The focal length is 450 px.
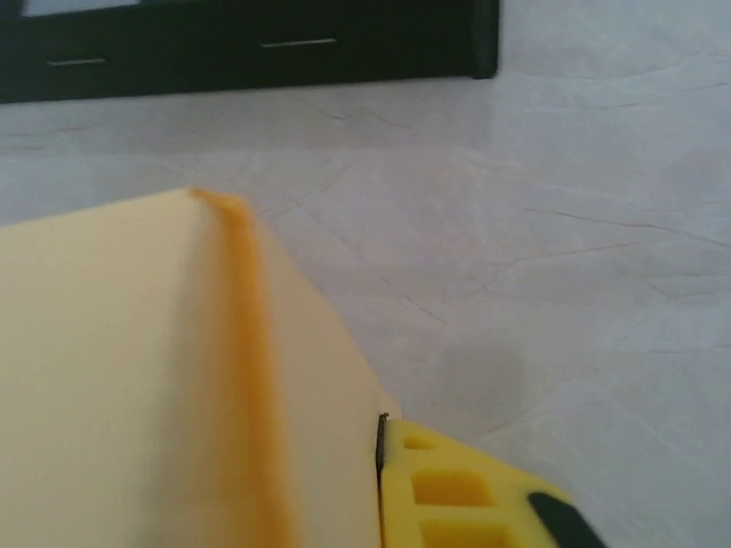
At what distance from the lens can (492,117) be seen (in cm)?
13.6

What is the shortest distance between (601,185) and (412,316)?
0.064m

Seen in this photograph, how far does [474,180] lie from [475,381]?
0.058 m

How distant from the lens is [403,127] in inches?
5.58

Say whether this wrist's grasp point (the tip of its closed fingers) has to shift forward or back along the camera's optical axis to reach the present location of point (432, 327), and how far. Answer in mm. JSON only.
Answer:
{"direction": "forward", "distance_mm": 33}

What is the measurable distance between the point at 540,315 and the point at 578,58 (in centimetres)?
7.9

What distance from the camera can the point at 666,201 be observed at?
0.392 feet

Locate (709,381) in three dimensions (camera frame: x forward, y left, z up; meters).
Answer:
(0.108, -0.085, -0.026)

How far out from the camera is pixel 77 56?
0.147m

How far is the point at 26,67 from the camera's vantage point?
15.7 cm

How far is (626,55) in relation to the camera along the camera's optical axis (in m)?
0.131

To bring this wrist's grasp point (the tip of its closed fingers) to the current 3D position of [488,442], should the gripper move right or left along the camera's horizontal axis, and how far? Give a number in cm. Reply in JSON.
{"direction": "right", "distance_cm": 3.2}

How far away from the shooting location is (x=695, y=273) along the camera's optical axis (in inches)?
4.48

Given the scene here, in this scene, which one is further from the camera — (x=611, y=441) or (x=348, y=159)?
(x=348, y=159)

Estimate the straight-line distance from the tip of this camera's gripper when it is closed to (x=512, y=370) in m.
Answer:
0.048

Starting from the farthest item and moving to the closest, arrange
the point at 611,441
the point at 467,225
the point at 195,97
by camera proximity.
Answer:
the point at 195,97
the point at 467,225
the point at 611,441

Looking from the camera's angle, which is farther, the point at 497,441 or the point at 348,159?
the point at 348,159

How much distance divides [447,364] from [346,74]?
96 millimetres

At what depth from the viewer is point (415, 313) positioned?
0.419ft

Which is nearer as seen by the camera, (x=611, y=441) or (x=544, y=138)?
(x=611, y=441)

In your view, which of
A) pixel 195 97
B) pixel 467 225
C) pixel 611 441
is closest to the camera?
pixel 611 441

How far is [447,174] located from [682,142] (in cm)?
6.4

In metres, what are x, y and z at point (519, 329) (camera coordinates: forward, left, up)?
(0.120, -0.043, -0.014)

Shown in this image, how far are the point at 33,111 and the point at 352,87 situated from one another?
5.26 inches

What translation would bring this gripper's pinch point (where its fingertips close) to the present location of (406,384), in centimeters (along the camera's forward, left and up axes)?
(3.1, -1.1, 0.5)

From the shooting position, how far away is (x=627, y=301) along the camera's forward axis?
11.6 centimetres

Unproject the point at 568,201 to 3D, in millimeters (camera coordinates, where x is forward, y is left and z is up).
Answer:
(125, -58, 21)
